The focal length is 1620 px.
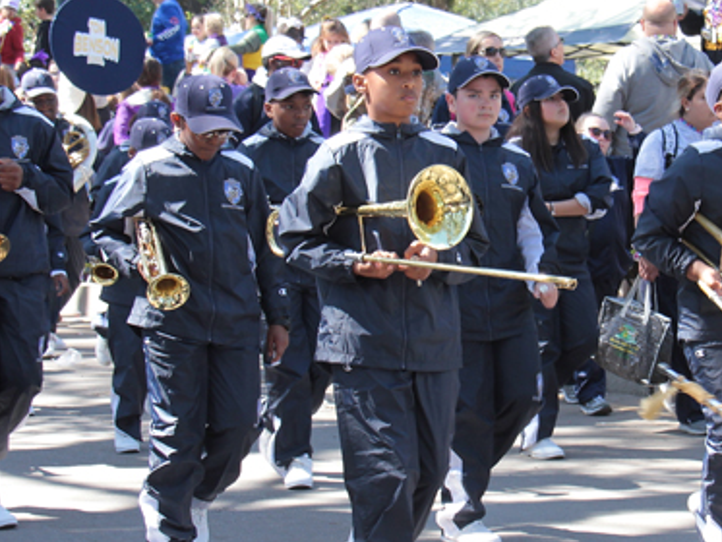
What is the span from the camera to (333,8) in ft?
138

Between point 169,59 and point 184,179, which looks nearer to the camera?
point 184,179

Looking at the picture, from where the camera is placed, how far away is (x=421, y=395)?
5.49 meters

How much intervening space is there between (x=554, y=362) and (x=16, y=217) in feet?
10.0

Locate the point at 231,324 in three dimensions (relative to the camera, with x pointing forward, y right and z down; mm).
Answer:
(6721, -530, 220)

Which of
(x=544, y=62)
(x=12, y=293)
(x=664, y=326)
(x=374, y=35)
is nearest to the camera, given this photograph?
(x=374, y=35)

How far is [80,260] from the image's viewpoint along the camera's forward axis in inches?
421

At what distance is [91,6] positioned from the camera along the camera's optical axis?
11.8m

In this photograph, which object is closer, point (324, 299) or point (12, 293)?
point (324, 299)

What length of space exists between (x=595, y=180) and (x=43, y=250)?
329 cm

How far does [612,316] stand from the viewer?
684 centimetres

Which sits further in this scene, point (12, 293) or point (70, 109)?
point (70, 109)

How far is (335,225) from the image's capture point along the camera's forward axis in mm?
5652

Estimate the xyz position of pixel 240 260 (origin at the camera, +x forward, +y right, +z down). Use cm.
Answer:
(685, -50, -4)

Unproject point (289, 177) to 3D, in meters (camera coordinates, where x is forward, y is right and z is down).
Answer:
(8.80, -0.38, -0.50)

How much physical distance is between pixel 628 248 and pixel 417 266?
5.40 meters

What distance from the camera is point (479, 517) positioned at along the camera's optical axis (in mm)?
7303

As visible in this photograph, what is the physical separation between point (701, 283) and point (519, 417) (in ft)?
4.82

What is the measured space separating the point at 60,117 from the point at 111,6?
94 cm

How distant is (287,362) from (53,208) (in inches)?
59.7

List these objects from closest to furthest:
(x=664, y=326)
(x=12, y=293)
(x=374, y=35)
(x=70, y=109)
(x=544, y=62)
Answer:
(x=374, y=35), (x=664, y=326), (x=12, y=293), (x=544, y=62), (x=70, y=109)

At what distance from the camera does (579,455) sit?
30.4 ft

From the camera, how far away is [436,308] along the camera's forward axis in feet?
18.2
